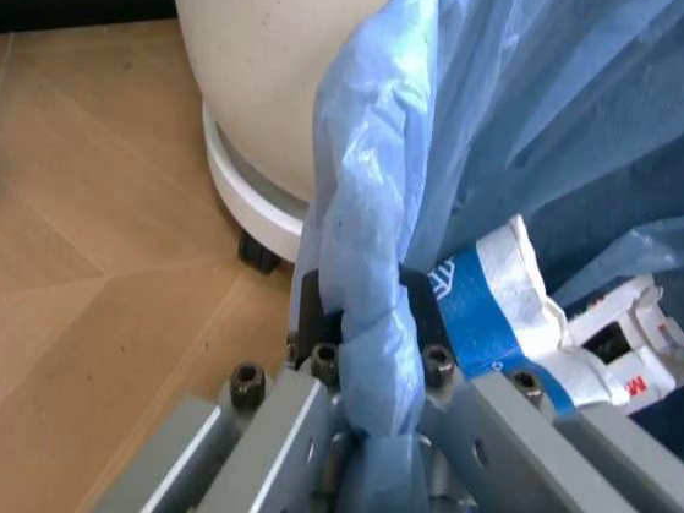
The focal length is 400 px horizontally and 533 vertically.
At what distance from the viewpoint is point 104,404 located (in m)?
0.436

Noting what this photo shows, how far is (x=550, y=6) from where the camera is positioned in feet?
0.515

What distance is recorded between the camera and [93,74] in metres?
0.670

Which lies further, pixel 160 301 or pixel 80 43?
pixel 80 43

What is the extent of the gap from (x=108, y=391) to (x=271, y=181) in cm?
26.0

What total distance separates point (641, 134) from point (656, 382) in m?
0.087

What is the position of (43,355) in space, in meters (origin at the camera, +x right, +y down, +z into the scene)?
(-0.354, 0.088, 0.451)

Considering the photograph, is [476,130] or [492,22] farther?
[476,130]

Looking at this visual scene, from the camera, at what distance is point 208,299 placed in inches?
19.95

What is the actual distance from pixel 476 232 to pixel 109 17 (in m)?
0.783

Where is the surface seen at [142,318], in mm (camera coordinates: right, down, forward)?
(-250, 59, 485)

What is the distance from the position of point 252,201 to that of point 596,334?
348mm

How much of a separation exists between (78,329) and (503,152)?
0.497 metres

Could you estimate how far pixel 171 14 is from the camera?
0.745m

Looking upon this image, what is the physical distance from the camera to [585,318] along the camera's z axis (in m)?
0.211

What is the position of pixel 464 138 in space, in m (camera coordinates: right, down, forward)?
(0.053, -0.038, 0.174)

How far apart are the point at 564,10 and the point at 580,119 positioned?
1.64 inches

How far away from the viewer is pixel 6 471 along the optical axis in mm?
396

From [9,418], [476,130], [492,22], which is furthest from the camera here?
[9,418]

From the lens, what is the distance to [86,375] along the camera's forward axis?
0.447 metres

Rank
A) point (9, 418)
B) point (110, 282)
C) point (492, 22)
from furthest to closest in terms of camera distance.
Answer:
point (110, 282) > point (9, 418) > point (492, 22)

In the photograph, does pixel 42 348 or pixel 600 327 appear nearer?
pixel 600 327

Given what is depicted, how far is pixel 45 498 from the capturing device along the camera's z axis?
15.32 inches
